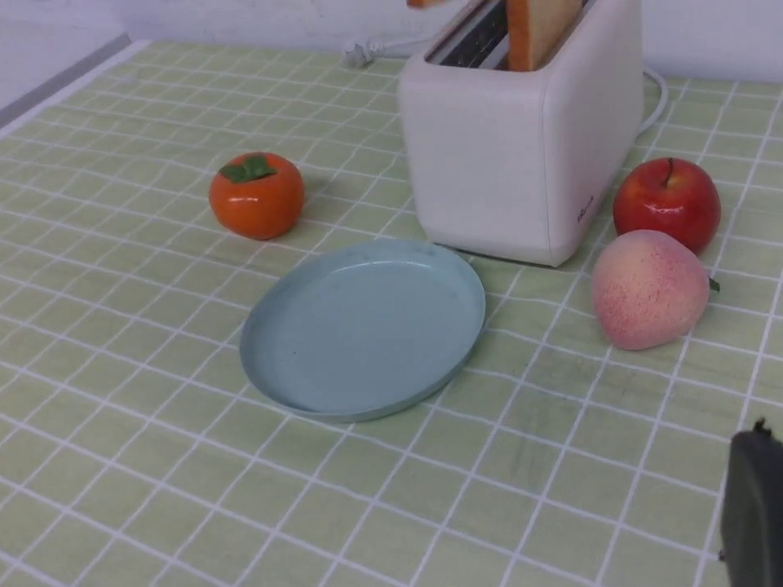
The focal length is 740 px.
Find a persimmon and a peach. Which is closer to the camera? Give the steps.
Persimmon: pixel (256, 192), depth ≈ 64.8 cm
Peach: pixel (652, 282), depth ≈ 48.3 cm
Comparison: 48.3 < 64.8
Closer to the camera: peach
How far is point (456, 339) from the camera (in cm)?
55.2
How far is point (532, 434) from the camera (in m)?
0.489
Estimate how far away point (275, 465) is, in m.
0.506
